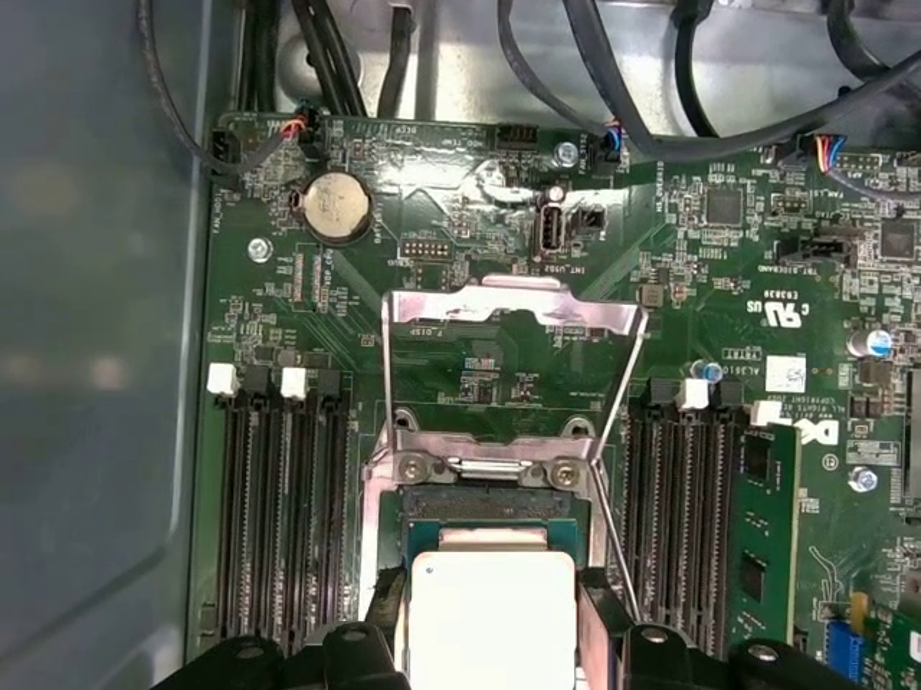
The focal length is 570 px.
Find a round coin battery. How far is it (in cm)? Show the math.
Position in the image: (334, 207)
Edges: (311, 178), (362, 235)
Apparent size = √((362 − 311)² + (235 − 178)²) = 76 px
True size ≈ 2.3 cm
Depth = focal length × true size ÷ apparent size = 570 × 2.3 ÷ 76 = 17.2 cm
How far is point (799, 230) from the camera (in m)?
0.183
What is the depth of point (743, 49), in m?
0.197
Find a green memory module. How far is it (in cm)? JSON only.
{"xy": [749, 532], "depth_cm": 16.6}
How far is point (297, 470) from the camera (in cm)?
17.4
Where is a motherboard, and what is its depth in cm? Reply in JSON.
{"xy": [690, 259], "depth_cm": 18.2}
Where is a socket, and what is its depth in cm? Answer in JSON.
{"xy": [490, 506], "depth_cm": 15.5}
